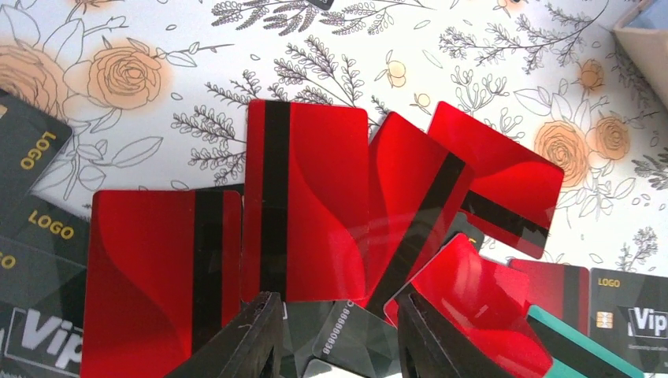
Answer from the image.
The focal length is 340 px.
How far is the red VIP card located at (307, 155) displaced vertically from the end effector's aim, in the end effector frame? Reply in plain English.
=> 0.021 meters up in the tool frame.
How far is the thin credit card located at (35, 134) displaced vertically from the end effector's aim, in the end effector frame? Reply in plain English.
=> 0.036 meters up in the tool frame.
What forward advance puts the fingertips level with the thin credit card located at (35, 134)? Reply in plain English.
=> Still 0.049 meters.
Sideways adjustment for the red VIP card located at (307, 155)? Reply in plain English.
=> I'd say 0.015 meters to the left.
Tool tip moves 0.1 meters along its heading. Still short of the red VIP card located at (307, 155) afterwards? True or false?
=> False.
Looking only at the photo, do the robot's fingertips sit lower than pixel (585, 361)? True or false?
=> False.
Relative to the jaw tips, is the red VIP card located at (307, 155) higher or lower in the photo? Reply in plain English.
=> The red VIP card located at (307, 155) is higher in the photo.
